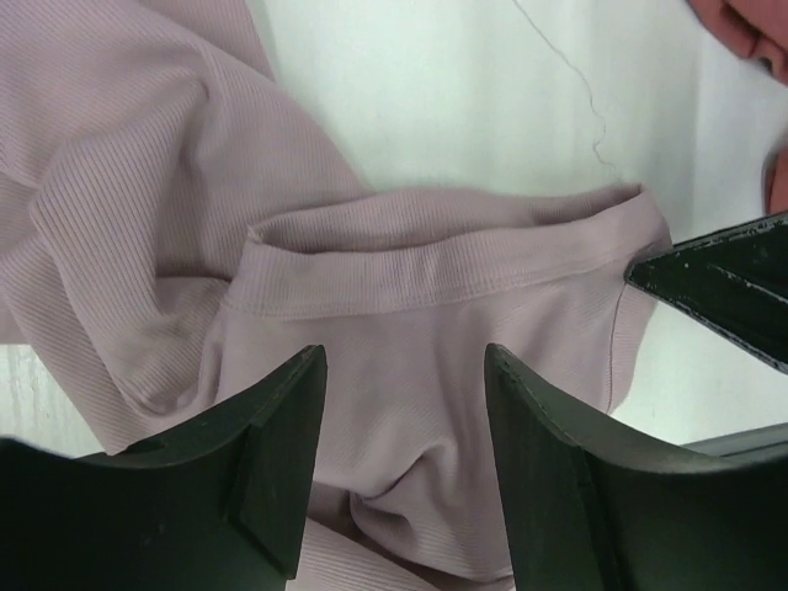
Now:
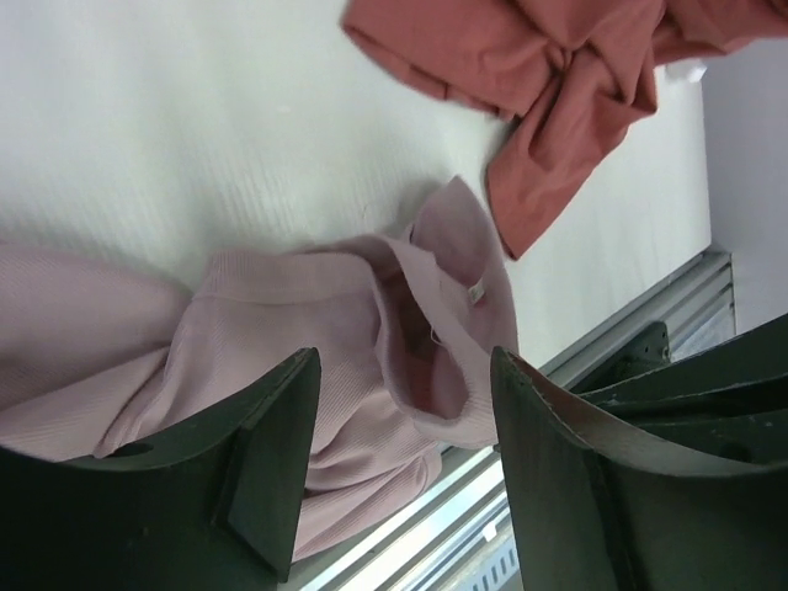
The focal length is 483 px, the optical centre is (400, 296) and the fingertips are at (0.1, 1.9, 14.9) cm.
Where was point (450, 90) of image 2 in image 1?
[760, 43]
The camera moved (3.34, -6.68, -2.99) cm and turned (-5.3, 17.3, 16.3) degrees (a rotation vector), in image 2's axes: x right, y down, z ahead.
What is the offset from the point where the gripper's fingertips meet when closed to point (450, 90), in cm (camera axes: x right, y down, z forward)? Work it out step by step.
Same point in image 1: (760, 43)
Lens distortion: small
With the camera's turn undone = (760, 43) rotated by (5.3, -17.3, -16.3) degrees = (506, -42)
Disparity in y = -42 - 90 = -132 px
Pixels from centre = -42 - 296 = -338 px
Depth = (focal length · move down - pixels from centre · move ahead) / disparity = (483 · (-6.68) - (-338) · (-2.99)) / (-132) = (-3226.44 - 1010.62) / (-132) = -4237.06 / (-132) = 32.1 cm
Right of the camera = (x - centre x) · depth / focal length = (450 - 400) · 32.1 / 483 = 3.3 cm
Down from the camera = (y - centre y) · depth / focal length = (90 - 296) · 32.1 / 483 = -13.7 cm
From the fingertips = (right, down, depth) - fingertips = (3.3, -13.7, 32.1) - (0.1, 1.9, 14.9) = (3.2, -15.6, 17.2) cm
If I closed now, would that point be between the fingertips? no
